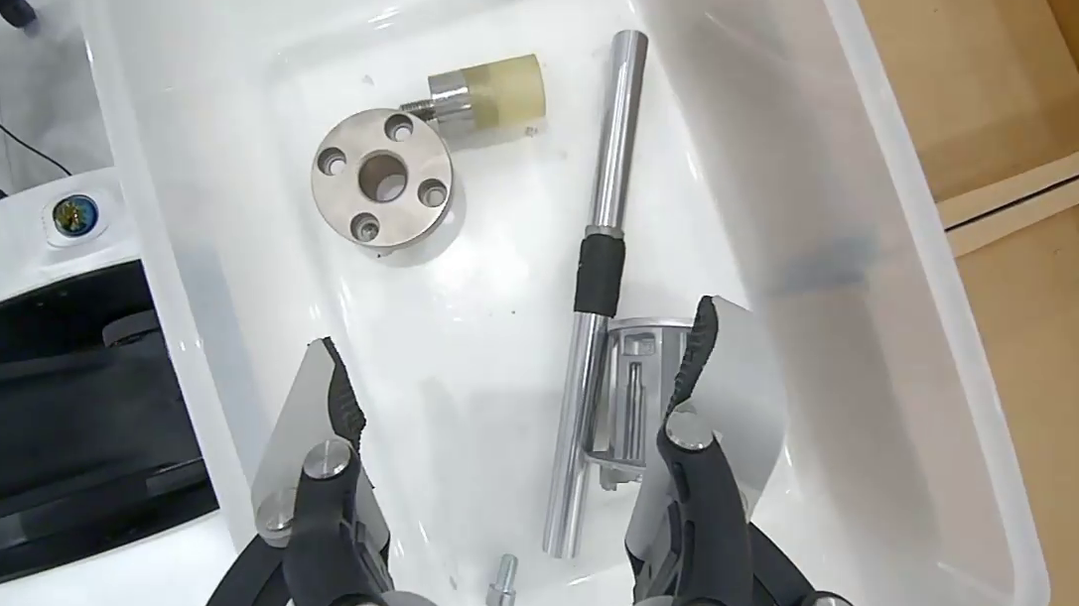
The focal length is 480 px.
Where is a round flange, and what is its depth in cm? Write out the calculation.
Location: (382, 180)
Edge pixels: (333, 227), (433, 128)
Size in pixels = √((433 − 333)² + (227 − 128)²) = 141 px
Physical size ≈ 5.6 cm
Distance from the camera = focal length × physical size ÷ size in pixels = 480 × 5.6 ÷ 141 = 19.1 cm
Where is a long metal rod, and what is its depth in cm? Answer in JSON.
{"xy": [608, 205], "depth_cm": 20.9}
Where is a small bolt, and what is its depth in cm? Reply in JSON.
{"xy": [501, 582], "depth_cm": 20.7}
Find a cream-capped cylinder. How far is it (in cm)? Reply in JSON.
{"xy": [489, 91], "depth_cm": 19.4}
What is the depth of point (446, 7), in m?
0.212
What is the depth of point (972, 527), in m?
0.130
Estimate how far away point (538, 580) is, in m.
0.209
